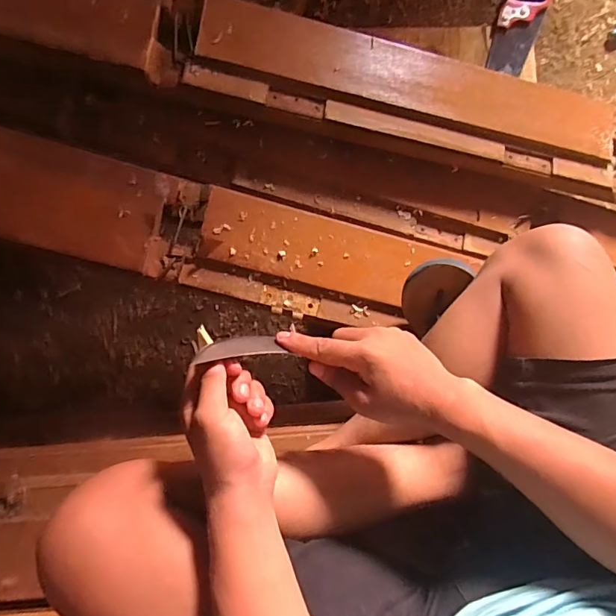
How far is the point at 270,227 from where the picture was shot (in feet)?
1.920

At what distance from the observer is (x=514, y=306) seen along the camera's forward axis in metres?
0.442

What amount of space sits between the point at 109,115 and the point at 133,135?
0.122 feet

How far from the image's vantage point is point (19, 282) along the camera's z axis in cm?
97.0

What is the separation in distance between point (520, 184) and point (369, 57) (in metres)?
0.287

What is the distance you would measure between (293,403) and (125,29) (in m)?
0.638

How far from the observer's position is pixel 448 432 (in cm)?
37.1

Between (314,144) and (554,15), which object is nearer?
(314,144)

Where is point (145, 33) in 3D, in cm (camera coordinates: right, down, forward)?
(-19.7, -33.4, 55.6)

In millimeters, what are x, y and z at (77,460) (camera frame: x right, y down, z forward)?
(-299, 198, 625)

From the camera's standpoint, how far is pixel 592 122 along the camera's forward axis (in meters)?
0.653

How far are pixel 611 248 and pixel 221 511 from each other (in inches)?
27.54

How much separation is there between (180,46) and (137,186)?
185 mm

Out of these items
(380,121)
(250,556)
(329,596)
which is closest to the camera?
(250,556)

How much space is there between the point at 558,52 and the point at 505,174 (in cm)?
51.4

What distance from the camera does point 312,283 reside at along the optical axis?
585 millimetres

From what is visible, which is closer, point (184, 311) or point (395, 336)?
point (395, 336)

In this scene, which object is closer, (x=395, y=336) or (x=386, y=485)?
(x=395, y=336)

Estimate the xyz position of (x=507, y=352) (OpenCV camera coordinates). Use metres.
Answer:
(0.198, 0.043, 0.445)

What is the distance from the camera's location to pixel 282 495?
41.2 cm

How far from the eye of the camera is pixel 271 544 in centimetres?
34.8

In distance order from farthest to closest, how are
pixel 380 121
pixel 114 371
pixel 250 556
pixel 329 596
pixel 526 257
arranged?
pixel 114 371, pixel 380 121, pixel 526 257, pixel 329 596, pixel 250 556

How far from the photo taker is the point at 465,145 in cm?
61.7
